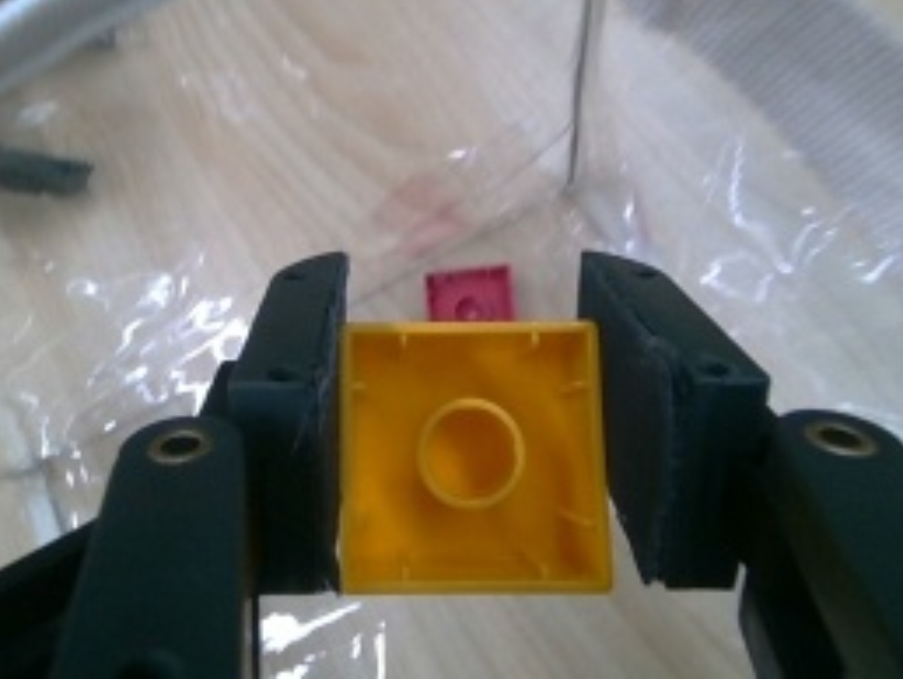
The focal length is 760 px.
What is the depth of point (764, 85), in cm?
13.7
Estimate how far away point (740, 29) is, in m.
0.132
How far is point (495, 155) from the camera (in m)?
0.303
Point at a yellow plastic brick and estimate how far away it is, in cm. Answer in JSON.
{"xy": [474, 442], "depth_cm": 9.0}
